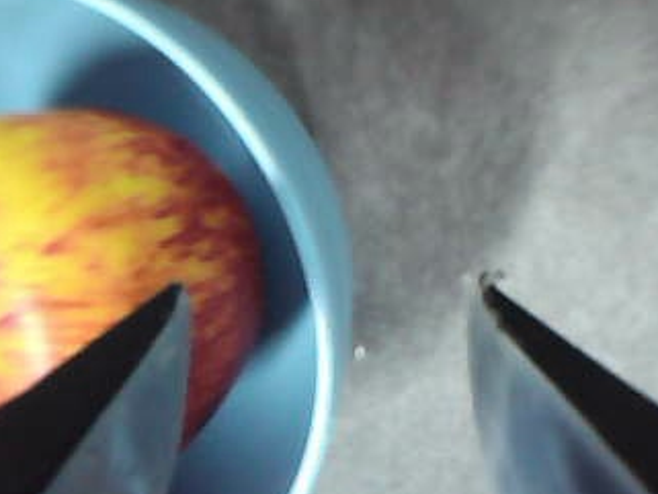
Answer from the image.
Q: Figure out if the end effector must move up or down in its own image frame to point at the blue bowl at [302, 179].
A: up
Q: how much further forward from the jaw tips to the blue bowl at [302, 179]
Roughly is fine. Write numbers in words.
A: two centimetres
